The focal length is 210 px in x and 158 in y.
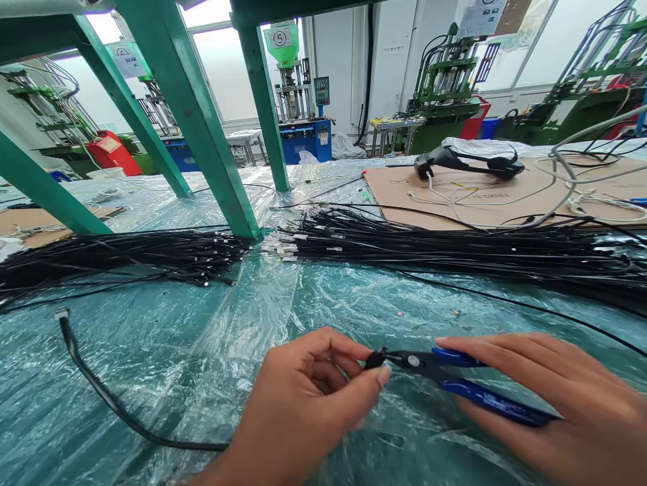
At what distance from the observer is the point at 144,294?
1.020 ft

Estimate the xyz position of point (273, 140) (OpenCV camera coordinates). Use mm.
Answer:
(-137, -373, 556)

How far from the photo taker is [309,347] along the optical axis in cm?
14.4

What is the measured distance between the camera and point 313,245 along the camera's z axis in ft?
1.304

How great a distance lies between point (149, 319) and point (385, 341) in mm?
313

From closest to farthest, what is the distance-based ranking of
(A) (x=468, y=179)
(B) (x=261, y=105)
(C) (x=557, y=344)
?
1. (C) (x=557, y=344)
2. (B) (x=261, y=105)
3. (A) (x=468, y=179)

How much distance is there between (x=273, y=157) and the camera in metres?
0.591

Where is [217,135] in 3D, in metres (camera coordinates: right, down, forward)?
(-0.144, -0.194, 0.266)

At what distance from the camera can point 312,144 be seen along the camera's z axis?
2.852 metres

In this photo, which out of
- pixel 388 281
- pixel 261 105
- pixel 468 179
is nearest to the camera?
pixel 388 281

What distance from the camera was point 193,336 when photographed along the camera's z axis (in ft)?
0.837

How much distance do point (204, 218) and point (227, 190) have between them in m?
0.296

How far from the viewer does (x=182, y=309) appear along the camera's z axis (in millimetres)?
291

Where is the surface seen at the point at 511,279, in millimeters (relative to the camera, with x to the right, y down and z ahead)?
(263, 67, 328)

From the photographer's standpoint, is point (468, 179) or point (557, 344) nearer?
point (557, 344)

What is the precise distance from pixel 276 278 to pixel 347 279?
0.373 ft

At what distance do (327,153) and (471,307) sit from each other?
3.078 meters

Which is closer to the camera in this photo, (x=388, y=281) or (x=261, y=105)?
(x=388, y=281)

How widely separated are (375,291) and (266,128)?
22.95 inches

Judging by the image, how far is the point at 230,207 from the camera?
0.353m

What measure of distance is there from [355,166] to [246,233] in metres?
0.705

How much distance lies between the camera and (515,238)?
37.1 centimetres

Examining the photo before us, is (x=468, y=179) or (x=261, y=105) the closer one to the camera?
(x=261, y=105)
